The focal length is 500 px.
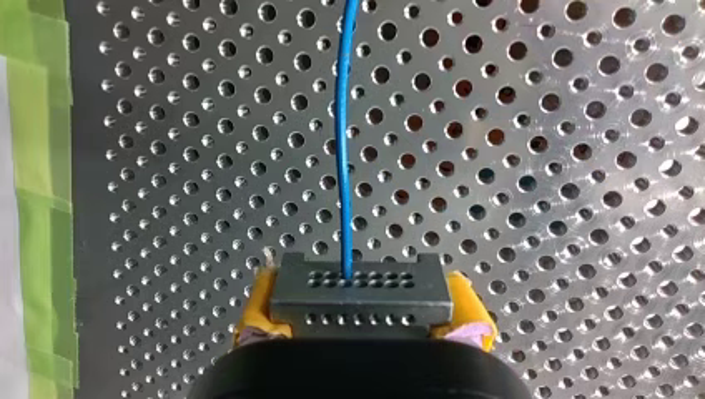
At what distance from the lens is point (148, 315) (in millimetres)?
332

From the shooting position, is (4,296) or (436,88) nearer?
(436,88)

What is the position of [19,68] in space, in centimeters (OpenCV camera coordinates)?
(-19.1, -8.2, 28.5)

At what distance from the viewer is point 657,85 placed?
0.222 m

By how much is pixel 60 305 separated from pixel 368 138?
0.814ft

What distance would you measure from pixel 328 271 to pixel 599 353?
0.216 metres

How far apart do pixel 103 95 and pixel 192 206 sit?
0.253 feet

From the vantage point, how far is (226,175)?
0.282m

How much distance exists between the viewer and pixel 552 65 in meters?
0.227

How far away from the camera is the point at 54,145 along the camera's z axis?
0.980ft

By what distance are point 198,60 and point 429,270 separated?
0.195 meters

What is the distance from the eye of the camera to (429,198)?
263 millimetres

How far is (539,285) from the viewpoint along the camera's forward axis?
0.267 metres

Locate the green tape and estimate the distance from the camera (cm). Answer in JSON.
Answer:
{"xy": [37, 167], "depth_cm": 30.7}

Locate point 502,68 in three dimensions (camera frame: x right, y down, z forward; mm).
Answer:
(69, -67, 232)

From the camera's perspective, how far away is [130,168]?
0.963ft

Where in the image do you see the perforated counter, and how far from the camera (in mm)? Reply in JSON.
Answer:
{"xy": [567, 167], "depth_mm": 242}

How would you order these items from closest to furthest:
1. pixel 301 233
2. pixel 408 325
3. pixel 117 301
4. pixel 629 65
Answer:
pixel 408 325, pixel 629 65, pixel 301 233, pixel 117 301

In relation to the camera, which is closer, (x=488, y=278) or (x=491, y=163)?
(x=491, y=163)

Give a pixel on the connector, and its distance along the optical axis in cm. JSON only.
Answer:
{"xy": [361, 295], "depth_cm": 11.4}
